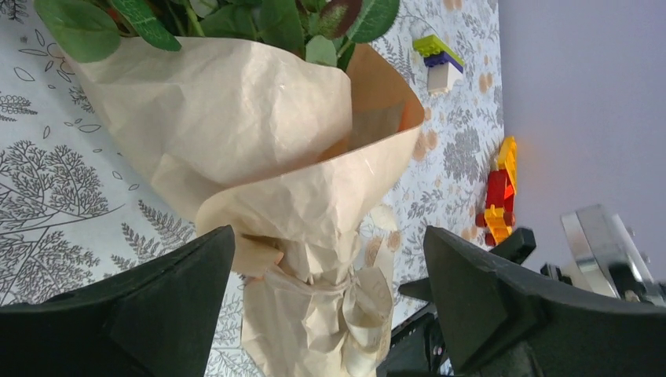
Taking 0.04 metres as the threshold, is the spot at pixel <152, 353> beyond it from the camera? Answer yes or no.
Yes.

